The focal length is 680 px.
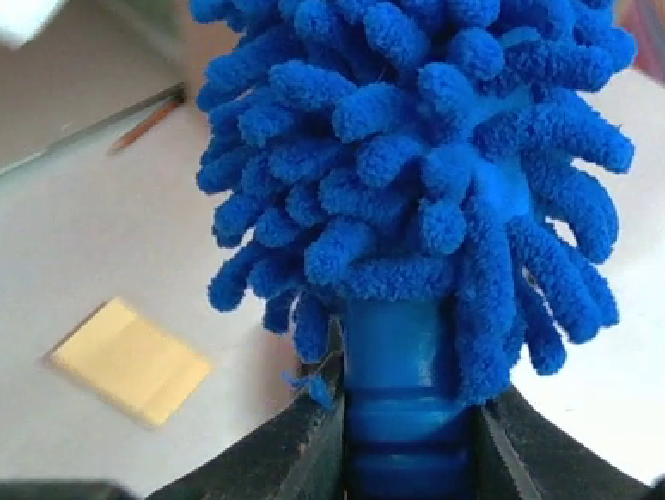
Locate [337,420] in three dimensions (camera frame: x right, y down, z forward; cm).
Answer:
(0.1, 2.7, 10.6)

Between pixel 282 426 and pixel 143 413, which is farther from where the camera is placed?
pixel 143 413

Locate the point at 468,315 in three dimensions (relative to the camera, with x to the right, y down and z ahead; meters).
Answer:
(0.022, 0.011, 0.108)

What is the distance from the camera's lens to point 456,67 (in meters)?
0.107

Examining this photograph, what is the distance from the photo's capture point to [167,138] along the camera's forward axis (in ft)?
1.745

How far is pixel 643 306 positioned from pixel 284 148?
0.426 m

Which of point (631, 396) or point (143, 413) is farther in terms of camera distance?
point (631, 396)

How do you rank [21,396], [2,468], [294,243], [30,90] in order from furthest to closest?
1. [30,90]
2. [21,396]
3. [2,468]
4. [294,243]

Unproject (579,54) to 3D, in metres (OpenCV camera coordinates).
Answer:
(0.040, -0.031, 0.106)

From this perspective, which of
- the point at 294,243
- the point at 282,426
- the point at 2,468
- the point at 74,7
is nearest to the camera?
the point at 282,426

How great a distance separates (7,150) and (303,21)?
443mm

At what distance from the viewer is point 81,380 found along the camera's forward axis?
1.331 ft

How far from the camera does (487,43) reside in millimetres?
104

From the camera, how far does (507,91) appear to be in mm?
110

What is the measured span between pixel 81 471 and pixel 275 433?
0.320m

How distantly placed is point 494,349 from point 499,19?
0.178 ft

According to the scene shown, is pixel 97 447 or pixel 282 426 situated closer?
pixel 282 426

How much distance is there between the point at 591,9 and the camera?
0.114m

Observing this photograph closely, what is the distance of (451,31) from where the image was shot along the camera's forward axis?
11.2 cm

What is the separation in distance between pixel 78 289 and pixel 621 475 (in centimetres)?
41.7

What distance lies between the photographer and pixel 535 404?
41.6cm

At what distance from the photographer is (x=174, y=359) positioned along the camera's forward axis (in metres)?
0.417
